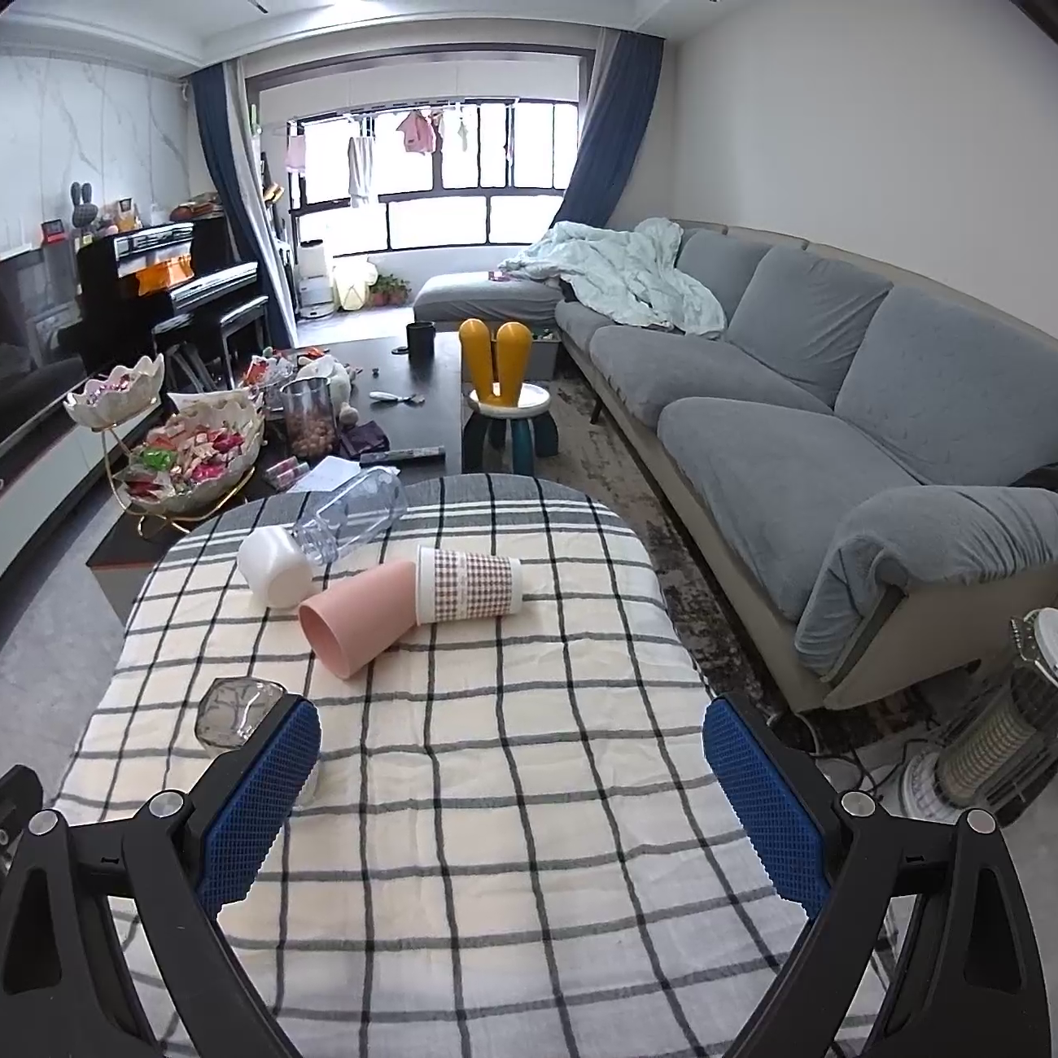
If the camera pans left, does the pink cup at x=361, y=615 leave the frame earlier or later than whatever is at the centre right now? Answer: later
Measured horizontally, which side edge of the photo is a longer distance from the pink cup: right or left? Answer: right
